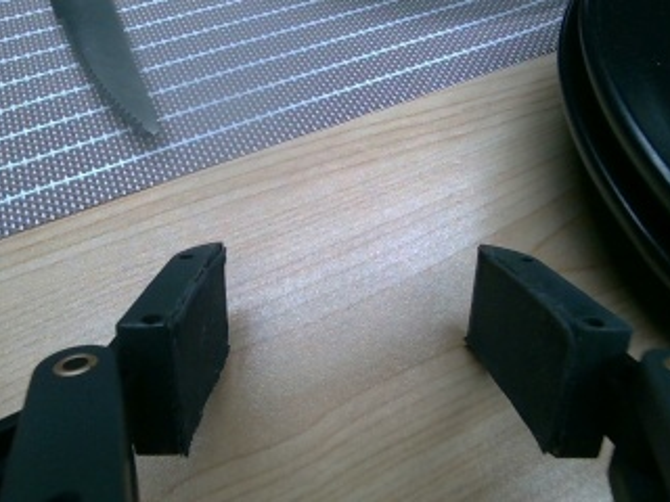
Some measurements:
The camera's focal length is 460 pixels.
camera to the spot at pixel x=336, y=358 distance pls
105 millimetres.
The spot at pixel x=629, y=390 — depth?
64 millimetres.
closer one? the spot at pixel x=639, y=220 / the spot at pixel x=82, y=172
The spot at pixel x=639, y=220.
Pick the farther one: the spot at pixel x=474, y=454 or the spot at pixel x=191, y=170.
The spot at pixel x=191, y=170.
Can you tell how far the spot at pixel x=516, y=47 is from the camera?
166 millimetres.
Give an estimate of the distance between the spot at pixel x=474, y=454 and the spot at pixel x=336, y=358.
35 millimetres.
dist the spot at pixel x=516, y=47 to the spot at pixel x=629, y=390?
139 millimetres.
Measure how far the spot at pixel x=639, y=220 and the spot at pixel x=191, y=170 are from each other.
110 millimetres.
